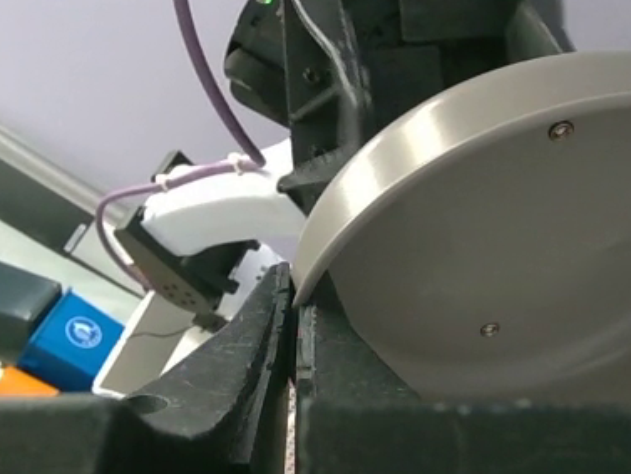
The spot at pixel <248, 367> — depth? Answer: The depth of the spot at pixel <248, 367> is 9.0 centimeters.
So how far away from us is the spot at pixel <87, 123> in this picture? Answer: Measured from the camera, the spot at pixel <87, 123> is 87.7 centimeters away.
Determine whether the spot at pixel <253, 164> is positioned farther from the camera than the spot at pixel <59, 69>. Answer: No.
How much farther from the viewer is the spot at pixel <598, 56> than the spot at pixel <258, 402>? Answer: The spot at pixel <598, 56> sits deeper in the scene than the spot at pixel <258, 402>, by 3.2 centimeters.
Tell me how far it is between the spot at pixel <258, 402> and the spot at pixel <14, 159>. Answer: From the spot at pixel <258, 402> to the spot at pixel <14, 159> it is 93.1 centimeters.
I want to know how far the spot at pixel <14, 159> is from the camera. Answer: The spot at pixel <14, 159> appears at a camera distance of 90.3 centimeters.
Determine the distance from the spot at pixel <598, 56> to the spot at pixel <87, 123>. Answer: The spot at pixel <598, 56> and the spot at pixel <87, 123> are 85.5 centimeters apart.
